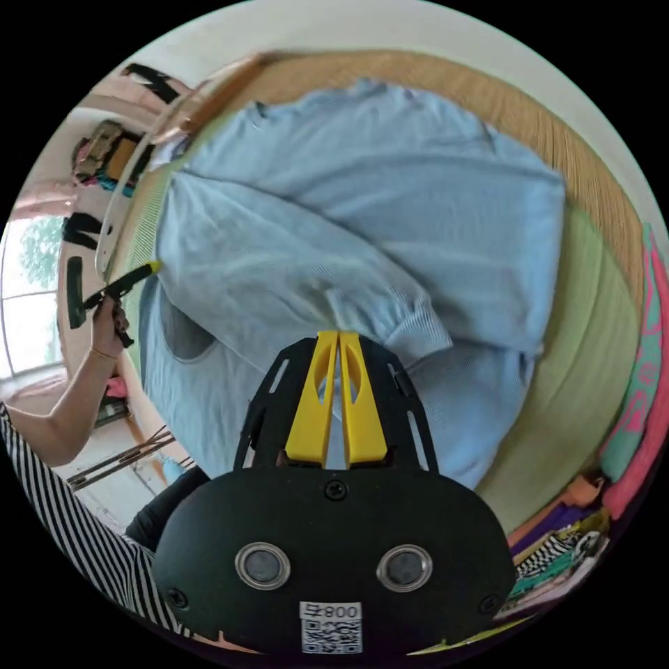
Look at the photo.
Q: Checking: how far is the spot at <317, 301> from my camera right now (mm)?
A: ~196 mm.
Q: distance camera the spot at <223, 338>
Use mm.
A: ~252 mm.
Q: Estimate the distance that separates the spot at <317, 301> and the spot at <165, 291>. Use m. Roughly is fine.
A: ~0.37 m.
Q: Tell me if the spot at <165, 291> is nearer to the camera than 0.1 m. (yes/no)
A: No.
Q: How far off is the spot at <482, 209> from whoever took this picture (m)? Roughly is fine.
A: ~0.14 m.
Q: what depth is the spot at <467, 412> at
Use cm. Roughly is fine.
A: ~17 cm.
